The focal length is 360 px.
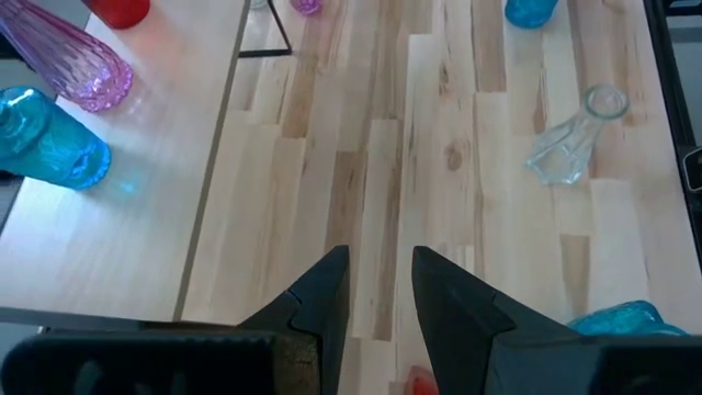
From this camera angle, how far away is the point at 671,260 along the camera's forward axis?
37.6cm

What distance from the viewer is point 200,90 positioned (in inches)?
14.11

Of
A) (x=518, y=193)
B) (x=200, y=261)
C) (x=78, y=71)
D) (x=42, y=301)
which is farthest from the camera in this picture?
(x=200, y=261)

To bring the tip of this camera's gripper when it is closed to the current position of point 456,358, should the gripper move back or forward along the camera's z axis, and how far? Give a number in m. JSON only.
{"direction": "back", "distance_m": 0.036}

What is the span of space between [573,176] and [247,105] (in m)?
0.446

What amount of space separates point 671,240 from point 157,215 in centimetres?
52.7

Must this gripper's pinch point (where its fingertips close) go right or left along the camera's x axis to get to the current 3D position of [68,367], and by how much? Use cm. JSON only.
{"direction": "left", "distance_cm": 3.9}

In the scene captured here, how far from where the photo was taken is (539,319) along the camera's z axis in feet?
0.208

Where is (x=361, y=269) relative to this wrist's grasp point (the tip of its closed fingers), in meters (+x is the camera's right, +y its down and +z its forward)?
(0.000, 0.062, 0.312)

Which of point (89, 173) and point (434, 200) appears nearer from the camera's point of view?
point (89, 173)

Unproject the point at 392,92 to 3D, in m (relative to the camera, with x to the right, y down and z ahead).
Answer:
(0.054, -0.151, 0.496)

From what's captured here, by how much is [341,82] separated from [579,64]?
32.2 cm

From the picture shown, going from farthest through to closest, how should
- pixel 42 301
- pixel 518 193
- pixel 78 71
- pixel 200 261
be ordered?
pixel 200 261 > pixel 518 193 > pixel 78 71 > pixel 42 301

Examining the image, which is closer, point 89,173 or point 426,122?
point 89,173

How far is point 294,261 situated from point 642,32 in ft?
1.799

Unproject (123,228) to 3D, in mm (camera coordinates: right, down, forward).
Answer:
(-207, 25, 317)

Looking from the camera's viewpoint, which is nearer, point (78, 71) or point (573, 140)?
point (78, 71)

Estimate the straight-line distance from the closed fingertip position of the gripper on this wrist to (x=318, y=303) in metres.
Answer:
0.044

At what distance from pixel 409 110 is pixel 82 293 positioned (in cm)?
41.1

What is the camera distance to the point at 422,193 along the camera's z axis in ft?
1.447

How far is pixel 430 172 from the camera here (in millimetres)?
448

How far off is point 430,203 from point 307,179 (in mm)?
162

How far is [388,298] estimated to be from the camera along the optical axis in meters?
0.406

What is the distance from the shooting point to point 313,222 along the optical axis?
450 mm

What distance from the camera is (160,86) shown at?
36.8 centimetres

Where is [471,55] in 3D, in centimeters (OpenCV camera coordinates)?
(16.6, -20.5, 49.8)

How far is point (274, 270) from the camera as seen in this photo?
1.431 feet
